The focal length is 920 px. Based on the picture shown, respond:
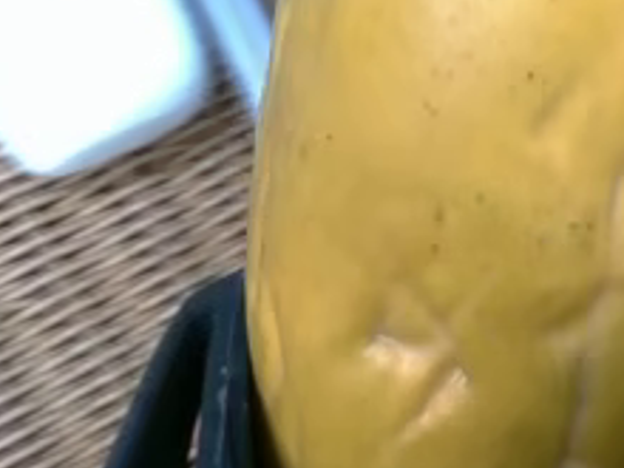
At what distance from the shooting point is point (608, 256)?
0.08 meters

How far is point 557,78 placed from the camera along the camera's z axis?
2.93 inches

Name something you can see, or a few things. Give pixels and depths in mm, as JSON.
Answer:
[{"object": "yellow loaf", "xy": [534, 211], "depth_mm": 77}]

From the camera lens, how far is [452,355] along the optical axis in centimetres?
8.3

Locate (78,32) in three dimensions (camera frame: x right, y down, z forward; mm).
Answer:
(-59, -51, 244)

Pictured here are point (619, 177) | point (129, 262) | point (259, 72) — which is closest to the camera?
point (619, 177)

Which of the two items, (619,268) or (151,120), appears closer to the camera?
(619,268)

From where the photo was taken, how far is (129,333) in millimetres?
259

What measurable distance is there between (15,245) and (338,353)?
192mm

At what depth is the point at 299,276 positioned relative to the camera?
0.09 metres

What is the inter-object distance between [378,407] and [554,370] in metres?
0.02

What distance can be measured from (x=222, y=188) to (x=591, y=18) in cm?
20.3

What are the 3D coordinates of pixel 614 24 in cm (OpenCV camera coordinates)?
(2.4, -1.7, 7.3)

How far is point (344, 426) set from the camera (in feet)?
0.29

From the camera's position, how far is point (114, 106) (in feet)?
0.80

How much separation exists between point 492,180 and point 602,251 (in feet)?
0.04

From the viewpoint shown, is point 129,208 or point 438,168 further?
point 129,208

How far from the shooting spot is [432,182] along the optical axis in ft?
0.26
